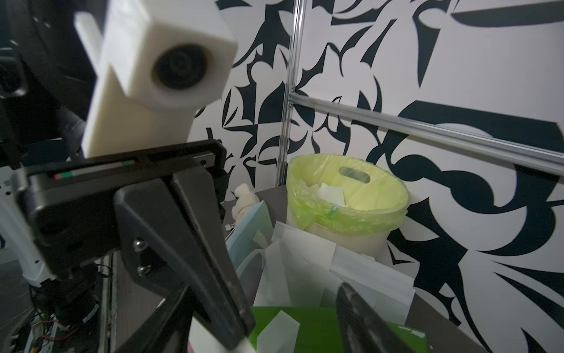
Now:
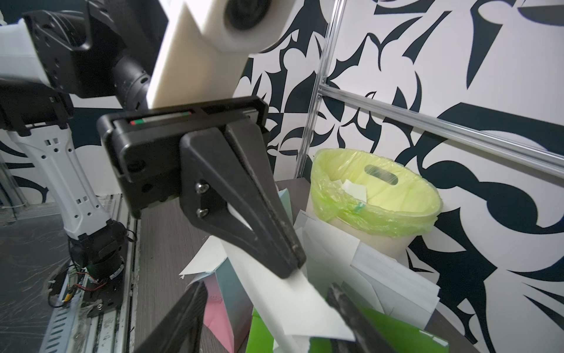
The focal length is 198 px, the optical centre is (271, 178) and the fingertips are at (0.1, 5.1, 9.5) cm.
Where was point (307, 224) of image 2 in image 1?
[284, 235]
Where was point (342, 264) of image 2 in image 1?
[322, 270]
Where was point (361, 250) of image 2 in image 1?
[338, 254]
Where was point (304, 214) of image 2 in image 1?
[281, 224]
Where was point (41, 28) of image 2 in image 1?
out of view
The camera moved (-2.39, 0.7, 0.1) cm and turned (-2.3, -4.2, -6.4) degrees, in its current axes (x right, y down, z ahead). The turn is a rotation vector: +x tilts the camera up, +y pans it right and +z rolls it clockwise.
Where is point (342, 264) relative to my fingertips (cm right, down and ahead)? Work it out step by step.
In image 1: (322, 270)
Lens distortion: small
Corrected for the turn = (322, 270) rotated by (2.3, 4.2, 6.4) degrees = (326, 268)
Shift in x = 326 - 342 = -16 px
Pixels from centre = 326 - 271 = 55 px
Depth = (focal length · move right - pixels from centre · move ahead) / shift = (198 · (-2.39) - 55 · 0.1) / (-16) = (-473.22 - 5.5) / (-16) = -478.72 / (-16) = 29.9 cm
Right of the camera ≈ 10.8 cm
Down from the camera ≈ 12.2 cm
Offset = (right, down, depth) - fingertips = (10.8, 12.2, 29.9) - (0.1, 5.1, 9.5) = (10.7, 7.1, 20.4) cm
Between the fingers? no
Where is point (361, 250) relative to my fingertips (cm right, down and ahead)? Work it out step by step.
In image 1: (338, 254)
Lens distortion: small
Corrected for the turn = (338, 254) rotated by (2.3, 4.2, 6.4) degrees = (345, 255)
Shift in x = 345 - 361 = -16 px
Pixels from centre = 345 - 271 = 74 px
Depth = (focal length · move right - pixels from centre · move ahead) / shift = (198 · (-2.39) - 74 · 0.1) / (-16) = (-473.22 - 7.4) / (-16) = -480.62 / (-16) = 30.0 cm
Right of the camera ≈ 13.6 cm
Down from the camera ≈ 10.3 cm
Offset = (right, down, depth) - fingertips = (13.6, 10.3, 30.0) - (0.1, 5.1, 9.5) = (13.5, 5.2, 20.5) cm
Between the fingers? no
